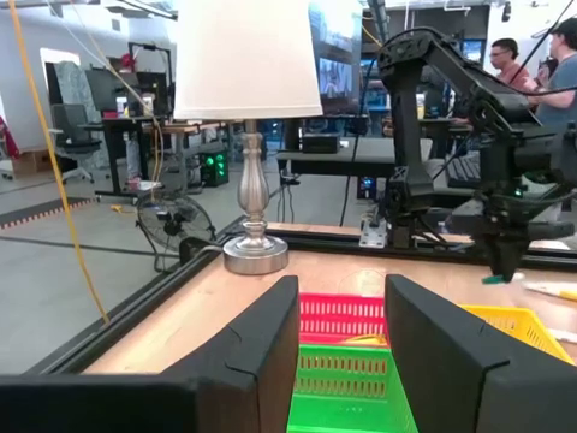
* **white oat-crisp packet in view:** False.
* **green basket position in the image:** (348, 391)
